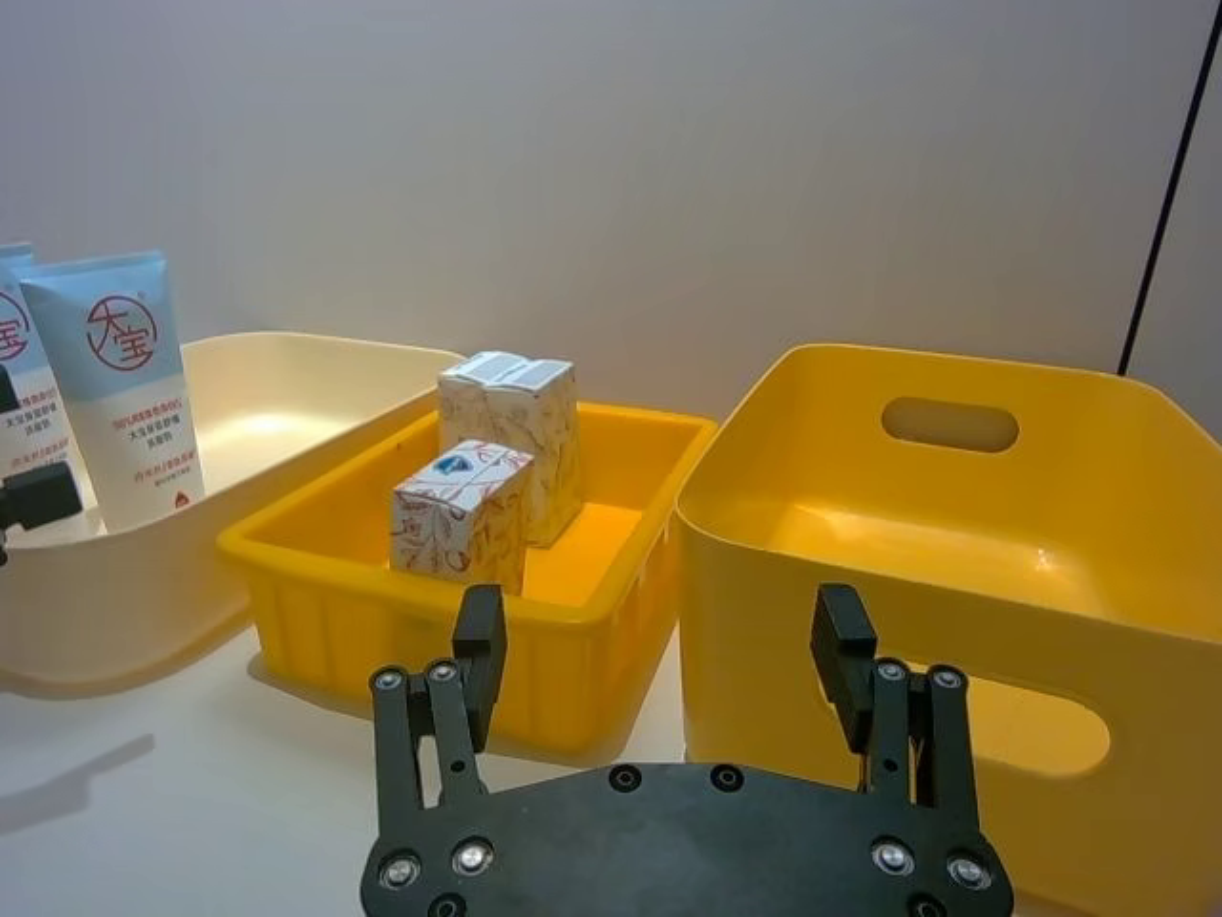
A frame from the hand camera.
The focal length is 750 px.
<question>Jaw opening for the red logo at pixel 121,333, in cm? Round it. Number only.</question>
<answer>3</answer>
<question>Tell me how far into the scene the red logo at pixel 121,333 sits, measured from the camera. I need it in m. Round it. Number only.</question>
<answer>0.38</answer>
